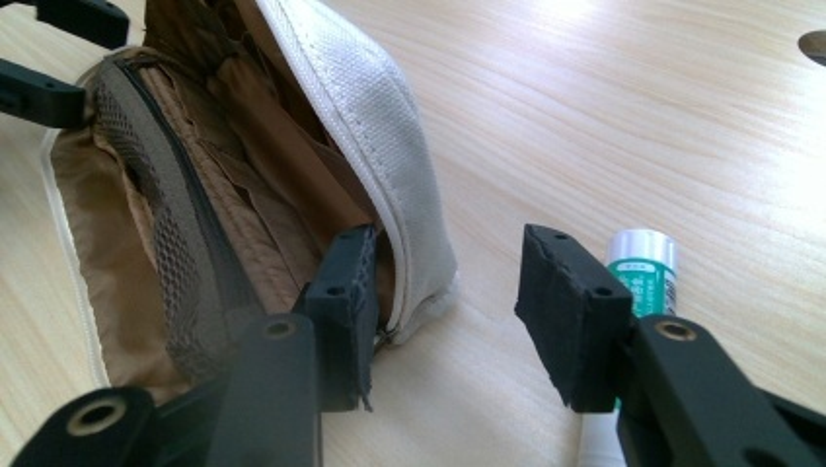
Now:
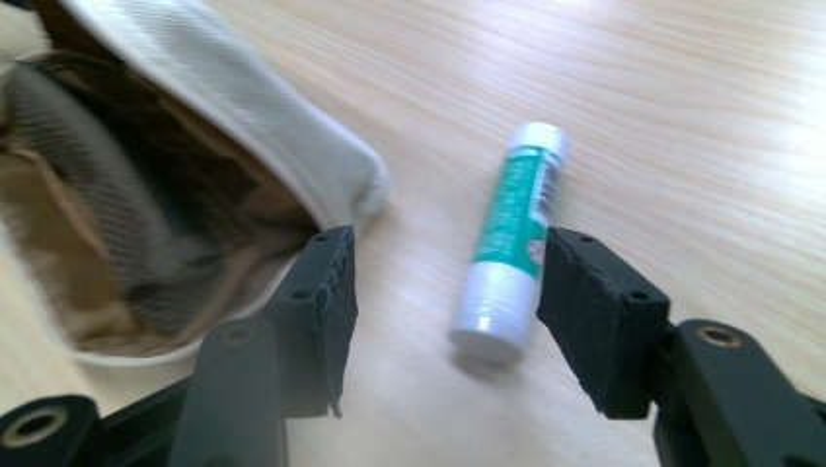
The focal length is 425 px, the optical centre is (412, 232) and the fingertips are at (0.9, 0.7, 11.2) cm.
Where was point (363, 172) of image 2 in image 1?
[446, 276]
